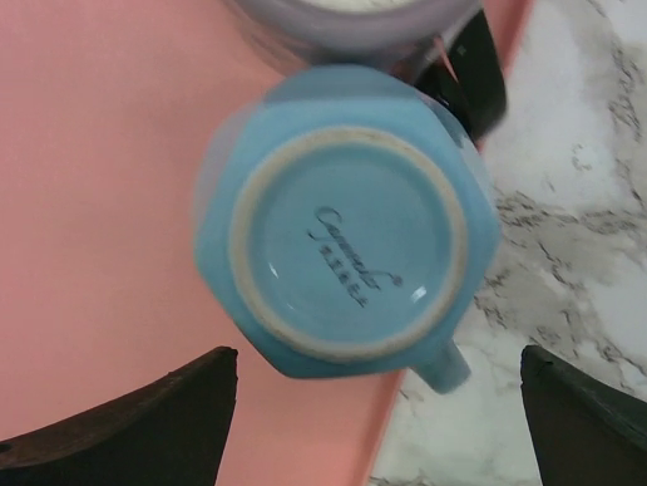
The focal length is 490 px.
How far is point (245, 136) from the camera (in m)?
0.092
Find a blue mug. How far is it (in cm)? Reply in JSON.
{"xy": [347, 226], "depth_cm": 9.8}
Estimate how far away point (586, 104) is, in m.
0.211
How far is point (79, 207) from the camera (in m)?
0.190
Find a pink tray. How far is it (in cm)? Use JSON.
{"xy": [105, 239], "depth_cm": 19.4}
